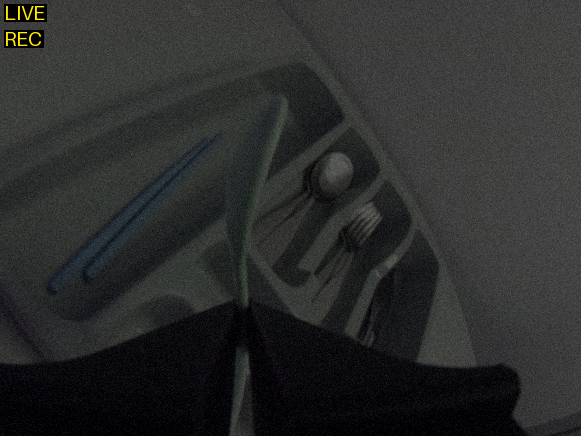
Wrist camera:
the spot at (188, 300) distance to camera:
18.1 cm.
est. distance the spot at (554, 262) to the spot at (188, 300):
65.6 cm.
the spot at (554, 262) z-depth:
57.5 cm.
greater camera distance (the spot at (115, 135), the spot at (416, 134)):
The spot at (416, 134).
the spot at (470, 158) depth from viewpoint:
58.3 cm.
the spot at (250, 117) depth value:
36.1 cm.
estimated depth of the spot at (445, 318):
52.6 cm.
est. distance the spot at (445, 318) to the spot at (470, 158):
25.8 cm.
